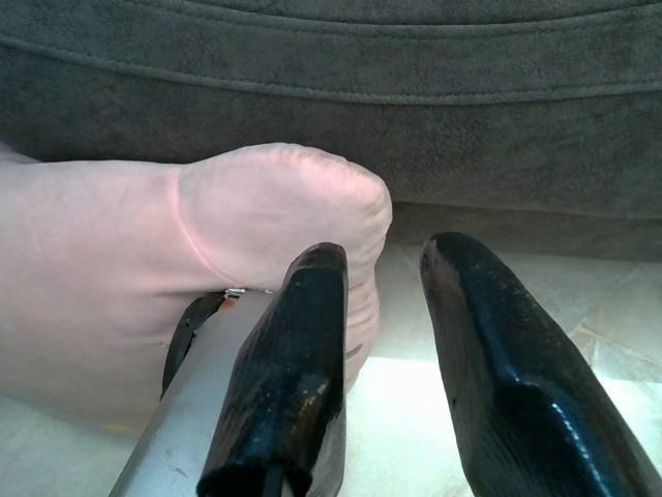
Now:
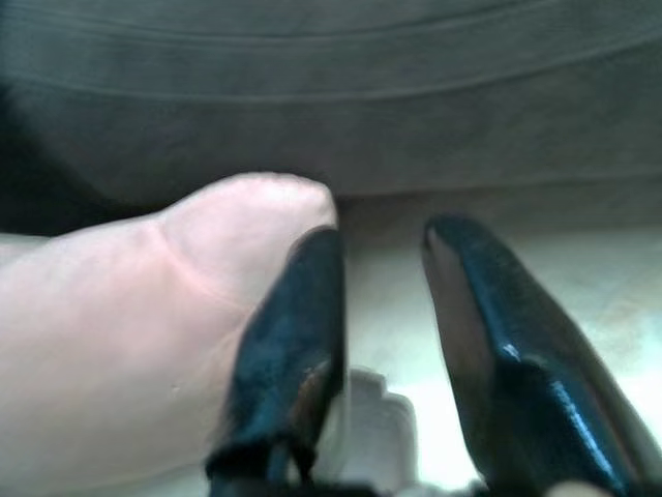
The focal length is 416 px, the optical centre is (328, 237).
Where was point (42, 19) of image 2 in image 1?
out of view
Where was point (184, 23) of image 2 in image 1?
out of view
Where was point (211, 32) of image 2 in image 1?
out of view
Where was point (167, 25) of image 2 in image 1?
out of view
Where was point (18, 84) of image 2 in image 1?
out of view
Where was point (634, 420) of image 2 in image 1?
on the gripper
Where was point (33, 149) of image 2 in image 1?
out of view
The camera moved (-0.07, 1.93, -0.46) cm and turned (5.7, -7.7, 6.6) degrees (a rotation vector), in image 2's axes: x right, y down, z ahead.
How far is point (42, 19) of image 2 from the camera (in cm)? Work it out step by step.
Match in image 1: out of view, so can't triangulate
Estimated depth ≈ 23.1 cm
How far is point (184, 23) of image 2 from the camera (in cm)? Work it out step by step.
Match in image 1: out of view, so can't triangulate
Estimated depth ≈ 22.5 cm
